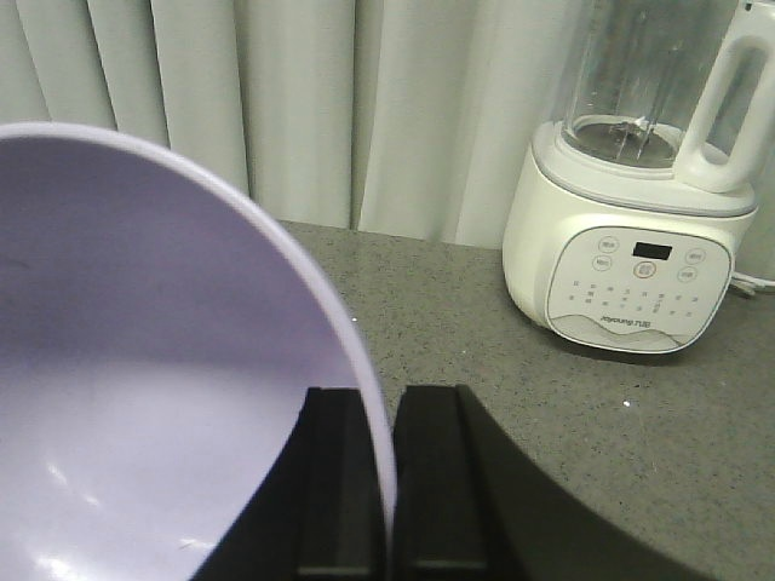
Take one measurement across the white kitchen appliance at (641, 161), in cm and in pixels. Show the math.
Actual size ≈ 20.6 cm
Opposite edges: (535, 132), (753, 193)
Size in the image = √((753 − 535)² + (193 − 132)²) = 226 px
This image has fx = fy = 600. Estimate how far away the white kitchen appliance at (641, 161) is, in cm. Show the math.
Distance = focal length × actual size ÷ size in the image = 600 × 20.6 ÷ 226 = 54.7 cm
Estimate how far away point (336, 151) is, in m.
0.712
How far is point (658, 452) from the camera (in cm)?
50.6
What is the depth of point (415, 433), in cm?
10.2
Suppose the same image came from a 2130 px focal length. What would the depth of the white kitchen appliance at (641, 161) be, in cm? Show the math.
Distance = focal length × actual size ÷ size in the image = 2130 × 20.6 ÷ 226 = 194.2 cm
